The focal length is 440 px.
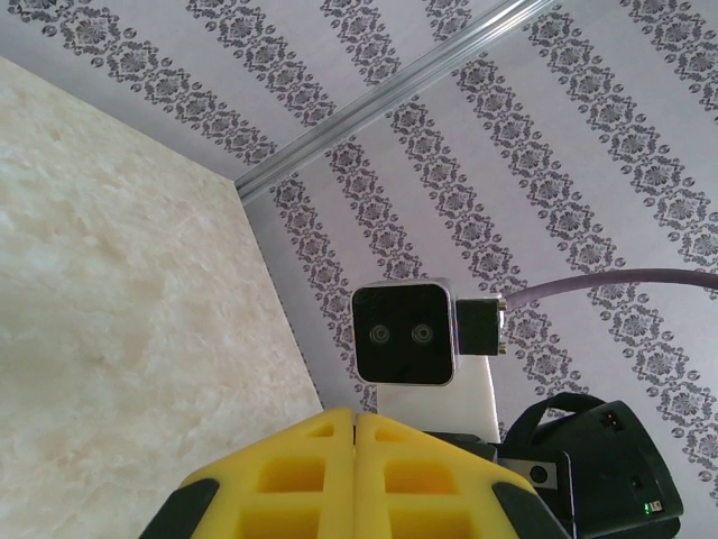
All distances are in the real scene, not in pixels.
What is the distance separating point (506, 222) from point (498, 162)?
0.343ft

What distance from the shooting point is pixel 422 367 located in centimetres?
18.0

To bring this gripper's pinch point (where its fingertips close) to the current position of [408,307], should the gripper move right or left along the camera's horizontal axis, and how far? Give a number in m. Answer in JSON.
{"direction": "right", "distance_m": 0.023}

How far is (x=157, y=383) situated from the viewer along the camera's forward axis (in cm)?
42.9

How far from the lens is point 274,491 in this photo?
0.242 feet

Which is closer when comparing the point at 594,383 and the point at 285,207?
the point at 594,383

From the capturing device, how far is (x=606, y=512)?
7.96 inches

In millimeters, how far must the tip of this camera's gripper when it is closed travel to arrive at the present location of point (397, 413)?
131

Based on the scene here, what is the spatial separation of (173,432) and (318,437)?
39.4 centimetres

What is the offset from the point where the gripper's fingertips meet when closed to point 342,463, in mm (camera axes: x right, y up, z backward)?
(-2, 4, 25)

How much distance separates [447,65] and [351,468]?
2.718 feet

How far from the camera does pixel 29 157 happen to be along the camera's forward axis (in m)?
0.423

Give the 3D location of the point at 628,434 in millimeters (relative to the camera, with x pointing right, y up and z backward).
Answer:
(135, -78, -212)

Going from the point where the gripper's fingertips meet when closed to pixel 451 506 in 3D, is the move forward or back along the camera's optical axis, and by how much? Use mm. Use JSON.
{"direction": "back", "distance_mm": 35}

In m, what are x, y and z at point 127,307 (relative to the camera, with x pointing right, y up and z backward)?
(-0.226, -0.034, -0.443)

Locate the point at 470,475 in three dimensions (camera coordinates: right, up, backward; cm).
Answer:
(1.8, -3.0, -6.6)

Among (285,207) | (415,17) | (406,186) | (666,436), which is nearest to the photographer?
(666,436)

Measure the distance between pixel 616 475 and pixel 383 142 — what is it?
27.45 inches

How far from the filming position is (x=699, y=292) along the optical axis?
615 mm

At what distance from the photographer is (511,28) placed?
2.452 ft

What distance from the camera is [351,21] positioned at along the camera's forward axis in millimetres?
647

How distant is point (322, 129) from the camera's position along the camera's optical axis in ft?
2.726

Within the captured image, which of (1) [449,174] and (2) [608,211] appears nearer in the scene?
(2) [608,211]

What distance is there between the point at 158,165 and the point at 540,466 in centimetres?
60.8

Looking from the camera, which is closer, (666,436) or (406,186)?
(666,436)

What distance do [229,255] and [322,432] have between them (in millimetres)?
632

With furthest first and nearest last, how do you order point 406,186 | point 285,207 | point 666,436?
point 285,207 → point 406,186 → point 666,436
